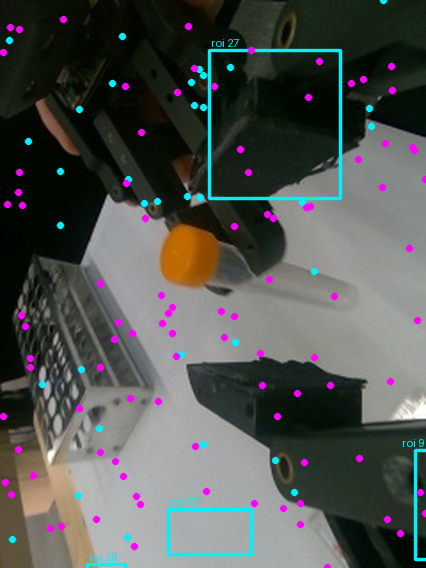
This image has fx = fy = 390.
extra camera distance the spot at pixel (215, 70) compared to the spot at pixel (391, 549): 7 cm.
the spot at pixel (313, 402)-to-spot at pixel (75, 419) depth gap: 27 cm.
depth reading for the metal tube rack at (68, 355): 37 cm.
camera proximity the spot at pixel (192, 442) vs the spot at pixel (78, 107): The spot at pixel (78, 107).
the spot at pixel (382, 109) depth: 25 cm.
